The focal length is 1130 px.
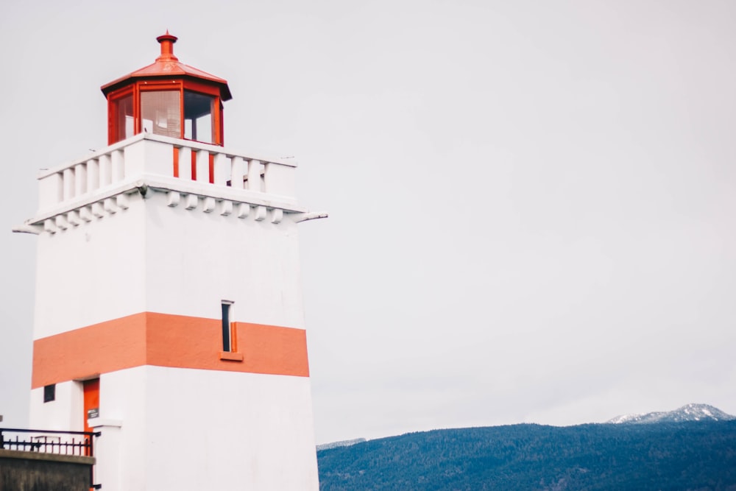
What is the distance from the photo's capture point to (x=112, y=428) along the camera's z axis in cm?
2097

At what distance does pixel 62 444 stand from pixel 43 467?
1.20 meters

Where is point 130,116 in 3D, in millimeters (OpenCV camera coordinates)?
(-4926, -2673, 23375)

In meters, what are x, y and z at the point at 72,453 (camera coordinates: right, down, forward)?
(-5.51, 3.88, 20.98)

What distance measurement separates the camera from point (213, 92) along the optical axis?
23531 millimetres

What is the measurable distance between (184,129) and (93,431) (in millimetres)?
6310

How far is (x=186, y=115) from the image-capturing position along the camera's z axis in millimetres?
23516

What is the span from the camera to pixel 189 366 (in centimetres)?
2180

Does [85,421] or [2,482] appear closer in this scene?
[2,482]

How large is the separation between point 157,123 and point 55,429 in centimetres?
649

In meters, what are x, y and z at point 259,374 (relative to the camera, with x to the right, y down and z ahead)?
(-2.21, 2.63, 22.97)

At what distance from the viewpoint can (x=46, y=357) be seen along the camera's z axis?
23.1 metres

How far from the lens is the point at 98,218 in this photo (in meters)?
22.6

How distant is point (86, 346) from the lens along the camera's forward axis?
73.0ft

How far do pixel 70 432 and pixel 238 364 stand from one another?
3.78 meters

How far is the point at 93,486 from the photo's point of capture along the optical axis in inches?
813

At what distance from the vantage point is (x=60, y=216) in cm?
2319

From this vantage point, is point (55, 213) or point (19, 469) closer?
point (19, 469)

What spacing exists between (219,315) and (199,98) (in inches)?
181

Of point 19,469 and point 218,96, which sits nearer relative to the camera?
point 19,469

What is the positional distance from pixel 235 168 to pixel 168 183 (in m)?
1.88
